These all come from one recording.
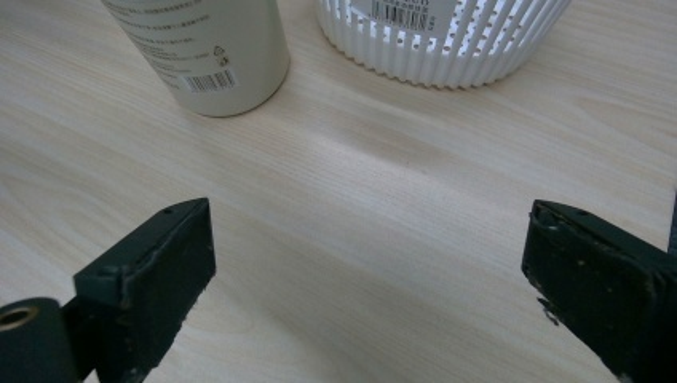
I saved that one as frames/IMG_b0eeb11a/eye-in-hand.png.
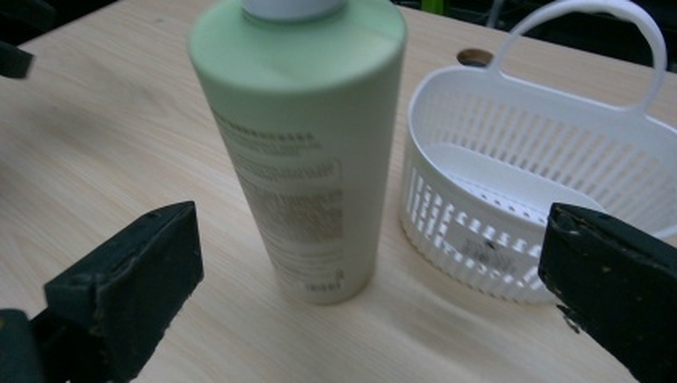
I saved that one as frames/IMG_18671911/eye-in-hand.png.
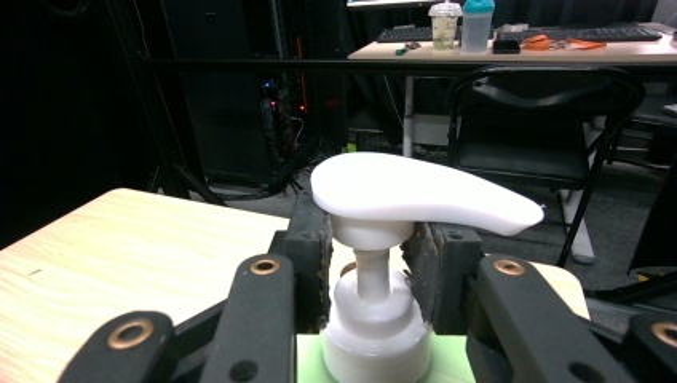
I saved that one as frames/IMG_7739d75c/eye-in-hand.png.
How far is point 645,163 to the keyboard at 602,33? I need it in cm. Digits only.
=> 111.0
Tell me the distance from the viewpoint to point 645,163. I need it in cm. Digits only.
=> 176.5
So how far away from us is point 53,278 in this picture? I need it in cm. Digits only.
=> 47.3
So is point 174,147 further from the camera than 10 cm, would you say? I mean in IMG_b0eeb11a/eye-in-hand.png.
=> yes
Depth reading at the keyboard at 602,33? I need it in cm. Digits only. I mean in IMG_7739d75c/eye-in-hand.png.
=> 104.4
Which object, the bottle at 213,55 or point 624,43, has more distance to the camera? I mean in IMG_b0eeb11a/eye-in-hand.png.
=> point 624,43
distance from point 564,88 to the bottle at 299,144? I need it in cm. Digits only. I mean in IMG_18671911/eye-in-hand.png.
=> 39.4
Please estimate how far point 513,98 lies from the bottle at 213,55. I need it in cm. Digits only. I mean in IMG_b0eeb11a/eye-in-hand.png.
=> 16.9
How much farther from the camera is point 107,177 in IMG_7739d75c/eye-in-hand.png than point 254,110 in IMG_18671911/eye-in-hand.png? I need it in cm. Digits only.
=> 137.2
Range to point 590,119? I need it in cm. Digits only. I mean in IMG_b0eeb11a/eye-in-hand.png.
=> 19.8
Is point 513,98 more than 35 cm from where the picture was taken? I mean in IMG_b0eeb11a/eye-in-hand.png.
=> no
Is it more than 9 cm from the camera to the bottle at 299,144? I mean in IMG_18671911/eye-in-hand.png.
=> yes
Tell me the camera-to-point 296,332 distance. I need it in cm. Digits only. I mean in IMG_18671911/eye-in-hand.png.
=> 23.2
